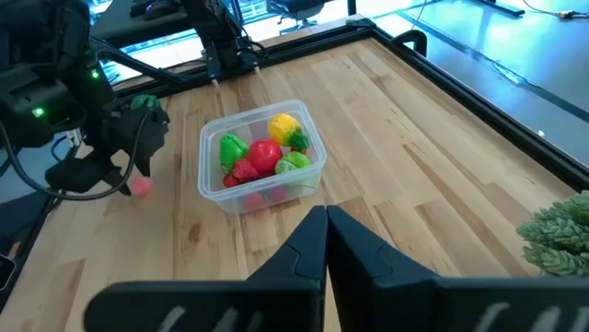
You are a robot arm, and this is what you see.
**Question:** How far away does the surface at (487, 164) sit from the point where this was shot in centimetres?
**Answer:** It's about 40.8 centimetres away.

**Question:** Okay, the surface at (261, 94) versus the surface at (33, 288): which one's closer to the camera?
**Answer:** the surface at (33, 288)

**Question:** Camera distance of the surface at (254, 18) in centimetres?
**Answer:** The camera is 311.4 centimetres from the surface at (254, 18).

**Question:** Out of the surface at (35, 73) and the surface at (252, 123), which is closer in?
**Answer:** The surface at (35, 73) is nearer.

